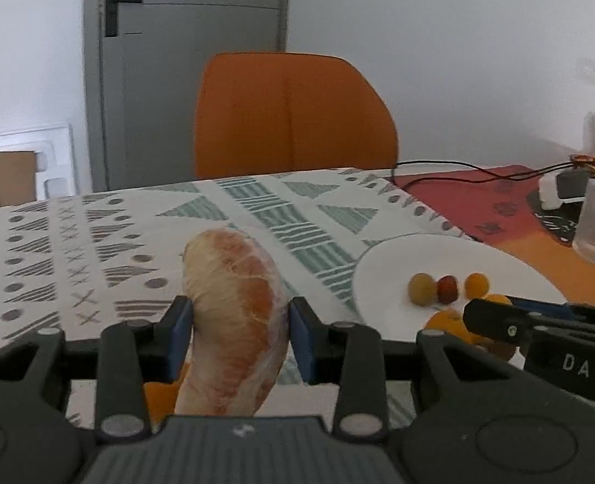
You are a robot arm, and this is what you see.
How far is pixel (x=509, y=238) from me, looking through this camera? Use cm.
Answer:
approximately 51 cm
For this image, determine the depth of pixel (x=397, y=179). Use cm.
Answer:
approximately 65 cm
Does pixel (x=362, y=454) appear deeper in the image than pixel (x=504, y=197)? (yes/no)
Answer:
no
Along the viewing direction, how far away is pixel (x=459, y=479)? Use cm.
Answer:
approximately 5 cm
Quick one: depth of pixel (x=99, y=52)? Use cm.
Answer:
approximately 133 cm
